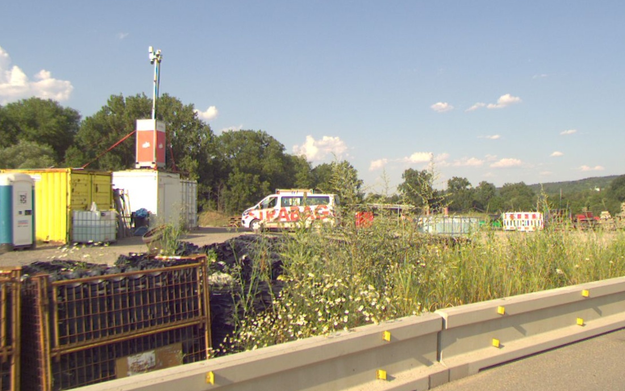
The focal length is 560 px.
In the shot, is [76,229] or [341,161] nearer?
[341,161]

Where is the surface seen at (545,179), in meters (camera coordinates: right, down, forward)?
(3.40, -0.22, 8.20)

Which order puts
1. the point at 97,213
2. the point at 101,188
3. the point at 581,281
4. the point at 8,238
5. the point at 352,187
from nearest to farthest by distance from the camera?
the point at 352,187 → the point at 581,281 → the point at 8,238 → the point at 97,213 → the point at 101,188

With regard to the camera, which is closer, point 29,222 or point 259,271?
point 259,271

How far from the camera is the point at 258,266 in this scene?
7.04 m

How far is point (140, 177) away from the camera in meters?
25.8

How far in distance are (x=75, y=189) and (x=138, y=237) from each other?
360 centimetres

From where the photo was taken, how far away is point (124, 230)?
22.4 m

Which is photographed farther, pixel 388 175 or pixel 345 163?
pixel 388 175

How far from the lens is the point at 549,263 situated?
6.55 m

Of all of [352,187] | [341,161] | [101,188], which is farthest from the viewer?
[101,188]

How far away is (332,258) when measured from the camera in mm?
5028

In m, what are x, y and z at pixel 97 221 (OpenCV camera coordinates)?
(-7.36, 0.86, 19.35)

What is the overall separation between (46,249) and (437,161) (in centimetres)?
1562

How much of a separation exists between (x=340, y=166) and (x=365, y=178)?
47 centimetres

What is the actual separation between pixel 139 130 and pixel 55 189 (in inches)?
278

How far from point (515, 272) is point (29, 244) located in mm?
15629

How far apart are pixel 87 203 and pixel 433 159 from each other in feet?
59.9

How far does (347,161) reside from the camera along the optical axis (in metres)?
5.72

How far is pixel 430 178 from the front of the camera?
4.95 metres

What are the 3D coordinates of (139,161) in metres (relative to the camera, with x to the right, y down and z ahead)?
(-8.09, -1.51, 26.38)

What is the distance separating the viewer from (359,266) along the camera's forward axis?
610 centimetres

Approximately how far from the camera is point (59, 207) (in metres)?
19.8
